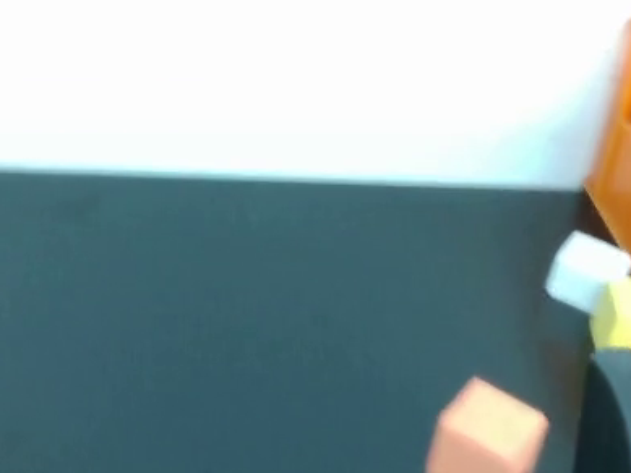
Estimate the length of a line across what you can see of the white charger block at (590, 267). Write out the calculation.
True span ≈ 4.4 cm
Endpoints: (572, 305), (604, 241)
Span in pixels = √((604 − 572)² + (305 − 241)²) = 72 px
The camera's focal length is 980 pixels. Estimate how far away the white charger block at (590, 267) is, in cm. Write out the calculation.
Distance = focal length × true span / span in pixels = 980 × 4.4 / 72 = 59.9 cm
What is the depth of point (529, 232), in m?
0.639
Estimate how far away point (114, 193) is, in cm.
63.6
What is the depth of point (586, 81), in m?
0.649
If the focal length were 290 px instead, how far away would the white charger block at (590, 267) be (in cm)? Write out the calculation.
Distance = focal length × true span / span in pixels = 290 × 4.4 / 72 = 17.7 cm
